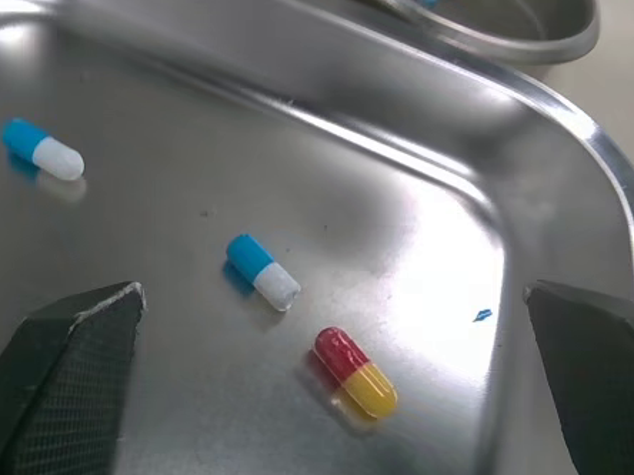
> Compare the shiny rectangular steel tray located at column 573, row 147 with the red-yellow capsule located at column 354, row 374: which one is closer to the camera?
red-yellow capsule
> distance the shiny rectangular steel tray located at column 573, row 147 and the red-yellow capsule located at column 354, row 374
Use centimetres.
8.5
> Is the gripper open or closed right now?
The gripper is open.
> Could you estimate how far the surface at column 69, row 375 is from the camera (centimetres)?
6.8
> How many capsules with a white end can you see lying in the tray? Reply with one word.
Two
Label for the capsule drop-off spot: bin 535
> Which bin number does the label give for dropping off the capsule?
The label gives bin 535.
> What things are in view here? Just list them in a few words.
Capsules, metal tray, small blue scrap, metal container, gripper fingers
